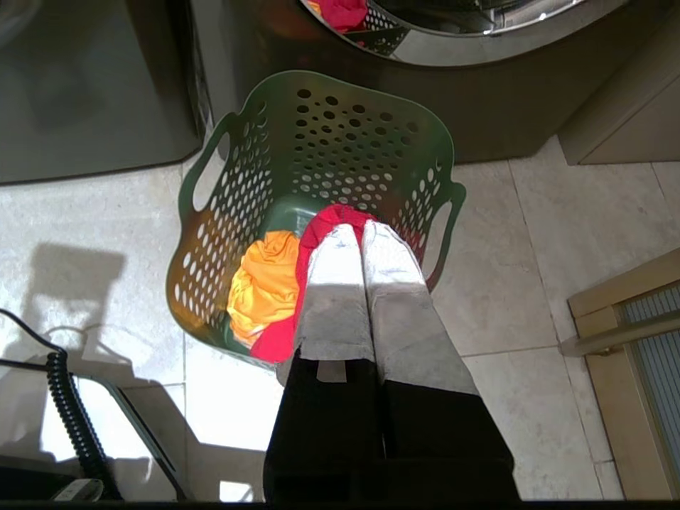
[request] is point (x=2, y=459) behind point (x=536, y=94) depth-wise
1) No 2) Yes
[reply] 1) No
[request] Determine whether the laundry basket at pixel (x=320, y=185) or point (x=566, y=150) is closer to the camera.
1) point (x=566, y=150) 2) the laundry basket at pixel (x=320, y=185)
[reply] 2) the laundry basket at pixel (x=320, y=185)
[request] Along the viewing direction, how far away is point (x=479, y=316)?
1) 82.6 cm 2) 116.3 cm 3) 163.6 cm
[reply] 1) 82.6 cm
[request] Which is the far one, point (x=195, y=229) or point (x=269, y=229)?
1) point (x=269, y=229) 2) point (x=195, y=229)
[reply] 1) point (x=269, y=229)
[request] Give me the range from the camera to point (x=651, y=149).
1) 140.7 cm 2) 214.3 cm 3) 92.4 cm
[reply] 3) 92.4 cm
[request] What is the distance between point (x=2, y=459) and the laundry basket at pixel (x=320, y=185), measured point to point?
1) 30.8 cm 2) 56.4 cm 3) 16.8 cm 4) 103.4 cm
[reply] 2) 56.4 cm
